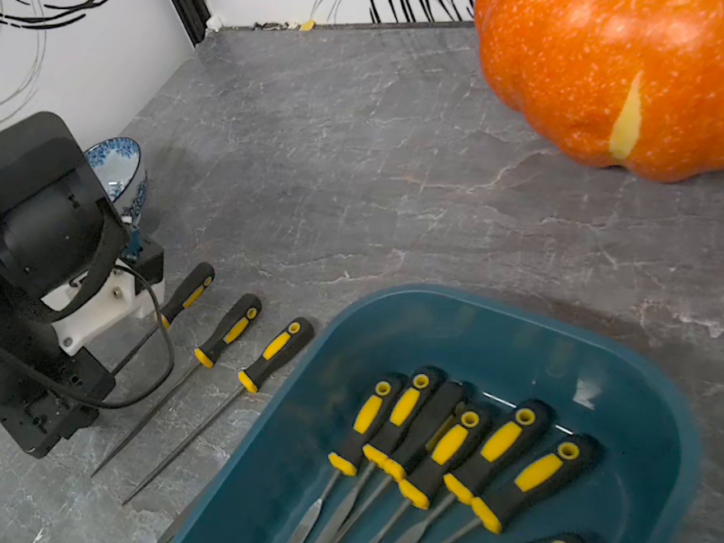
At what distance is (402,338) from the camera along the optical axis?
32.8 cm

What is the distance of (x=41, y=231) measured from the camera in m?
0.232

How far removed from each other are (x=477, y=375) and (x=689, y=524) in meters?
0.106

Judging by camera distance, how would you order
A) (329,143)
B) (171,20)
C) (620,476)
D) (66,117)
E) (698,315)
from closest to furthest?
(620,476)
(698,315)
(329,143)
(66,117)
(171,20)

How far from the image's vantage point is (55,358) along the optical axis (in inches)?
11.54

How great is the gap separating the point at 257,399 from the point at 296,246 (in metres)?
0.132

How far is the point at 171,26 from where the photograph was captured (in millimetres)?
763

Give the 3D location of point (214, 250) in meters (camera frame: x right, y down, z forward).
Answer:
(-0.133, -0.018, 0.479)

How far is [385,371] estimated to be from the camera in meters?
0.340

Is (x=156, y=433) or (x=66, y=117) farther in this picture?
(x=66, y=117)

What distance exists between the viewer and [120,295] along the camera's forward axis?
0.338 metres

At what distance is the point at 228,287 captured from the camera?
44.5 centimetres

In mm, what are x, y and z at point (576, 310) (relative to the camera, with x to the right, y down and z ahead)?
(116, 24, 356)

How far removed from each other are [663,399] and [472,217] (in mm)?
201

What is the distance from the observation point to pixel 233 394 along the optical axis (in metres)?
0.373

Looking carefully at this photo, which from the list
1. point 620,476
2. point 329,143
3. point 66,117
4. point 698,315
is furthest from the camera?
point 66,117

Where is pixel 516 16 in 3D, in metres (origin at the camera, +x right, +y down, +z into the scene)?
(0.077, -0.127, 0.350)

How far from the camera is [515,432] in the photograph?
29.6 centimetres

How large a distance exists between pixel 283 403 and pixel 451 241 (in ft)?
0.591

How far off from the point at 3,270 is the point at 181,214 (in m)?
0.301

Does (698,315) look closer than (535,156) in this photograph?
Yes

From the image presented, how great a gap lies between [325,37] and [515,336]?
0.457m

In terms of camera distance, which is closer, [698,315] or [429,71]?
[698,315]
